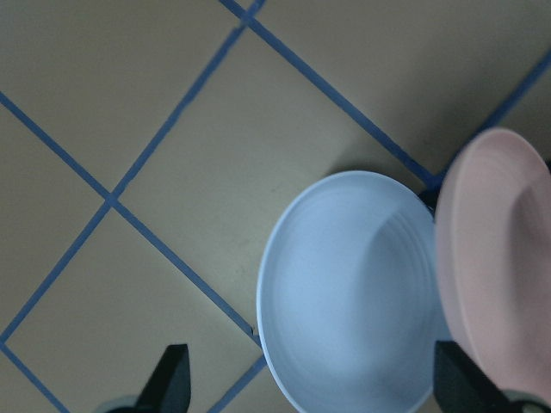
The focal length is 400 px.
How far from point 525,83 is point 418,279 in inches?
7.83

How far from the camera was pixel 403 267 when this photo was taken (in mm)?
366

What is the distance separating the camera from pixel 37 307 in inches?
18.38

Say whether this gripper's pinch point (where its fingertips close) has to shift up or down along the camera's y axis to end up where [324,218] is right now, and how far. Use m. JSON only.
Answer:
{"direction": "up", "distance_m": 0.048}

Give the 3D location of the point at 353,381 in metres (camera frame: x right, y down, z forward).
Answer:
(0.069, 0.158, 0.364)

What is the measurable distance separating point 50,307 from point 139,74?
11.27 inches

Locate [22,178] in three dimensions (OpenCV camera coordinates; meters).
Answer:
(-0.291, -0.034, 0.454)

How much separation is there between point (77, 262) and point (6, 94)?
206 millimetres

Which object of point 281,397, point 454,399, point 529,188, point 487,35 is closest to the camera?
point 454,399

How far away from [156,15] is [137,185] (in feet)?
0.576

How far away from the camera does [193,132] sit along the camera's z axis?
16.24 inches

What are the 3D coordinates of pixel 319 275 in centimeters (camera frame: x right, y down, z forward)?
(3.9, 6.4, 37.5)

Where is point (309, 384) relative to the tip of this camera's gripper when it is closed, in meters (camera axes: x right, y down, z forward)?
(0.016, 0.099, 0.195)

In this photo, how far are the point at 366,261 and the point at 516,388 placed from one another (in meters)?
0.148

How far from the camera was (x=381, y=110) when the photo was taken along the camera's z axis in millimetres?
377

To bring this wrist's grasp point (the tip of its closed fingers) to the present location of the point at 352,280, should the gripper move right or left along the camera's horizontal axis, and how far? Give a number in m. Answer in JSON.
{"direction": "right", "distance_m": 0.057}

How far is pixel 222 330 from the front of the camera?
0.428 metres

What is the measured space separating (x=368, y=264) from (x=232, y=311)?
154 mm

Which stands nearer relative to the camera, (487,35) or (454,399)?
(454,399)

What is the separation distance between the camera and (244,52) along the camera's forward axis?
395 mm

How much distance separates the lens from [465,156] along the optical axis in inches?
10.88

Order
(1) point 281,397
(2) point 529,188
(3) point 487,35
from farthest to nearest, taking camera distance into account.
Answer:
(1) point 281,397
(3) point 487,35
(2) point 529,188

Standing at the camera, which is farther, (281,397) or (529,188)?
(281,397)

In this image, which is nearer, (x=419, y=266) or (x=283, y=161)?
(x=419, y=266)

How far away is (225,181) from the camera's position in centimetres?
41.1

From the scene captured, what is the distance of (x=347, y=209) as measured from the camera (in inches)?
14.11

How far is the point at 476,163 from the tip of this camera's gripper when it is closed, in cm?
21.2
